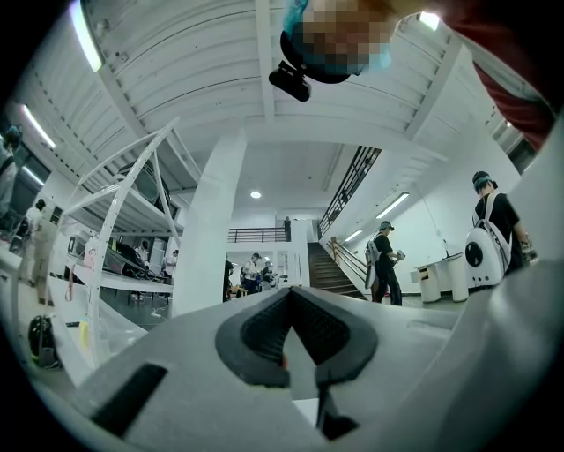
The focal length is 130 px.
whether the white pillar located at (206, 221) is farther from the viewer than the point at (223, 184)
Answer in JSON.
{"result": false}
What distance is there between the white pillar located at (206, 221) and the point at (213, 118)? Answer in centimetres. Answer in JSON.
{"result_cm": 164.7}
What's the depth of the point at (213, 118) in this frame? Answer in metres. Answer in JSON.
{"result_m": 1.420}
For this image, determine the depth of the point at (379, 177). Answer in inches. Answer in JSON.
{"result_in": 92.5}
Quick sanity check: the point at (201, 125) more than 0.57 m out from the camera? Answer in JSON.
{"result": true}
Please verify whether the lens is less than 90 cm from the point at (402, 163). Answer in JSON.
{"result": false}
